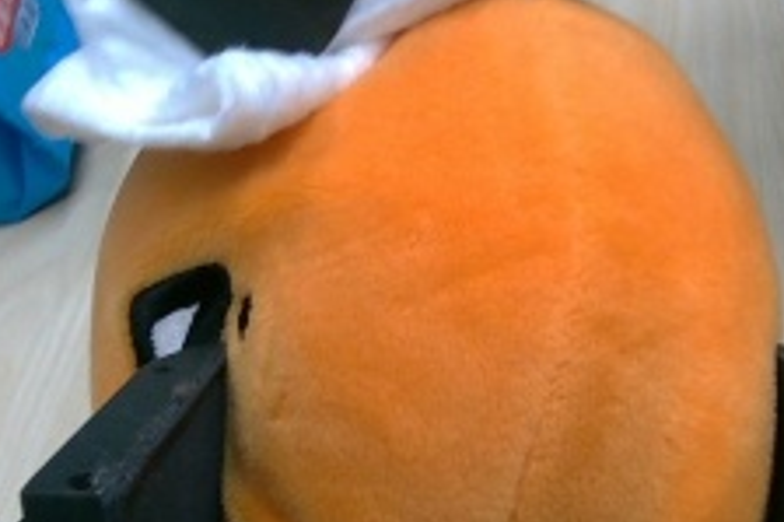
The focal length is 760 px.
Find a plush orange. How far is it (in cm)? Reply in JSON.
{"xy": [484, 243], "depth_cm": 7.5}
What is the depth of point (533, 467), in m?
0.073
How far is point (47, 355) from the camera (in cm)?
21.1
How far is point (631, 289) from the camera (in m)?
0.075
